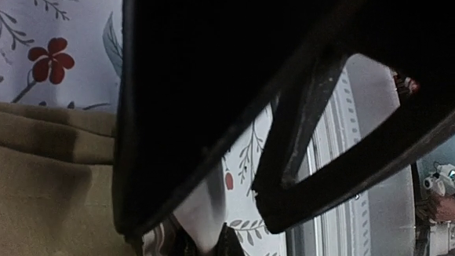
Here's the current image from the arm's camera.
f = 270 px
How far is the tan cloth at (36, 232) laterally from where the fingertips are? Left 0.051 m.
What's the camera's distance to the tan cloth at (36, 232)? 0.063 m.
